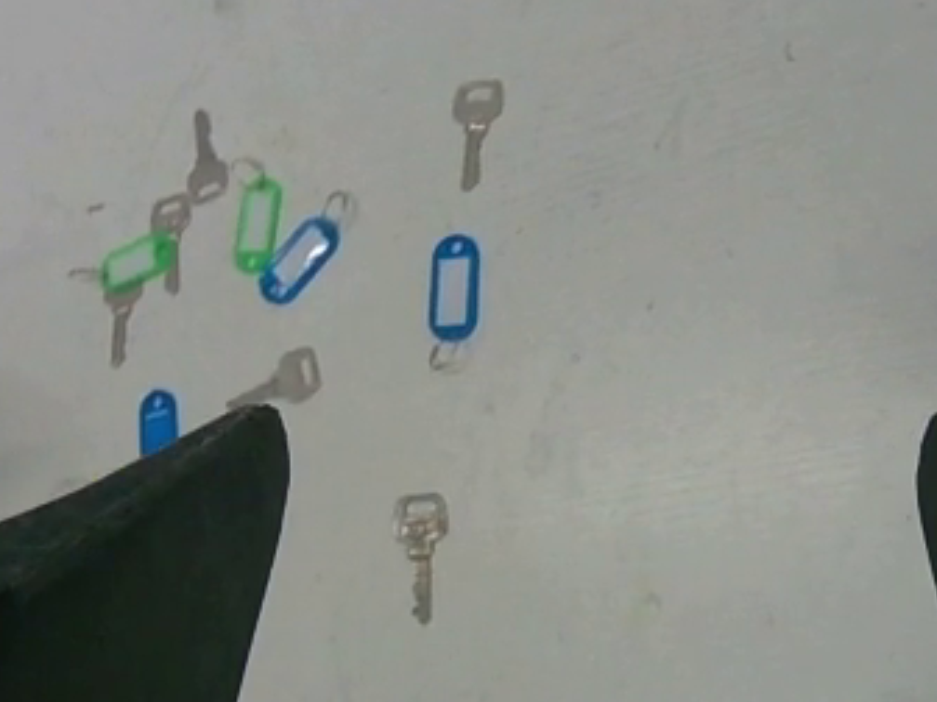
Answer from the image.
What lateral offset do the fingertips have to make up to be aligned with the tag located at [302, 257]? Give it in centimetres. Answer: 14.8 cm left
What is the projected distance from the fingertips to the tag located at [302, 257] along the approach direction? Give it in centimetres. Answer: approximately 27.0 cm
